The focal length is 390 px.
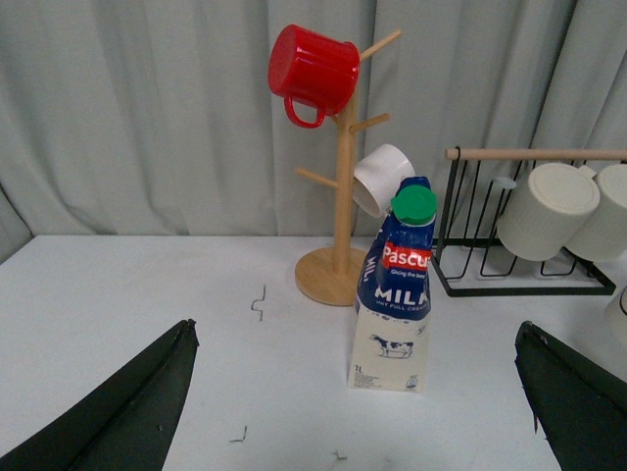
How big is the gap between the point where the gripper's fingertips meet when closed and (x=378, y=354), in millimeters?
267

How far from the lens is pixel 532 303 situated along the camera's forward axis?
0.506m

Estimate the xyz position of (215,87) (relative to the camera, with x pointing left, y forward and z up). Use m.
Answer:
(0.124, 0.491, 0.193)

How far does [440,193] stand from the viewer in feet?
1.936

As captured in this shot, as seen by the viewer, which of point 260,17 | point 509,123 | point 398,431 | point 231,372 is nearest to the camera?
point 398,431

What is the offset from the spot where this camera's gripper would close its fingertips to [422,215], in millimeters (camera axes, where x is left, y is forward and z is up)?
(-72, 189, 41)

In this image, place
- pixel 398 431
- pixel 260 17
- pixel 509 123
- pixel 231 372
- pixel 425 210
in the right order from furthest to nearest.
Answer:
1. pixel 509 123
2. pixel 260 17
3. pixel 231 372
4. pixel 398 431
5. pixel 425 210

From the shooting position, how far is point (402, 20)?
44.1 cm

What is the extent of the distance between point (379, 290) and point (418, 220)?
6.3cm

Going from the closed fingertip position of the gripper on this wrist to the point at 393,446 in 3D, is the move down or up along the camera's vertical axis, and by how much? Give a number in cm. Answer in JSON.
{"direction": "down", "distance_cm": 15.8}

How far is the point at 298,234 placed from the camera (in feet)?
2.095

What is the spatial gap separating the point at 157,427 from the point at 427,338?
297 mm

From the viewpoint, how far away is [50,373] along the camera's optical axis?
0.410 m

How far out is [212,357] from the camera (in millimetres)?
427

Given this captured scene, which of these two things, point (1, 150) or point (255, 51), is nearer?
point (255, 51)

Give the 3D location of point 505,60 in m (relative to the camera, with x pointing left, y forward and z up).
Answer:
(-0.240, 0.486, 0.227)

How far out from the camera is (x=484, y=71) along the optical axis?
0.497m

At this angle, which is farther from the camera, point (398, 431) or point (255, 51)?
point (255, 51)

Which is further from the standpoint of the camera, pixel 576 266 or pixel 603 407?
pixel 576 266

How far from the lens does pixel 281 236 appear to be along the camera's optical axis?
0.641m

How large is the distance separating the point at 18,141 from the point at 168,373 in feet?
1.972

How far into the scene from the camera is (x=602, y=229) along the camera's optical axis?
45.2cm

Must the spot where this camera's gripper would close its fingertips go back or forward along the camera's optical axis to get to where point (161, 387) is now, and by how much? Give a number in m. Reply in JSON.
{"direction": "back", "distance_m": 0.020}

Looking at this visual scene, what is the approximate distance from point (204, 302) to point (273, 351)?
12.7cm

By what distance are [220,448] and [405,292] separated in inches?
8.27

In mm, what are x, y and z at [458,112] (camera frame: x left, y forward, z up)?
(-196, 526, 174)

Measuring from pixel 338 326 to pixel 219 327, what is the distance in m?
0.142
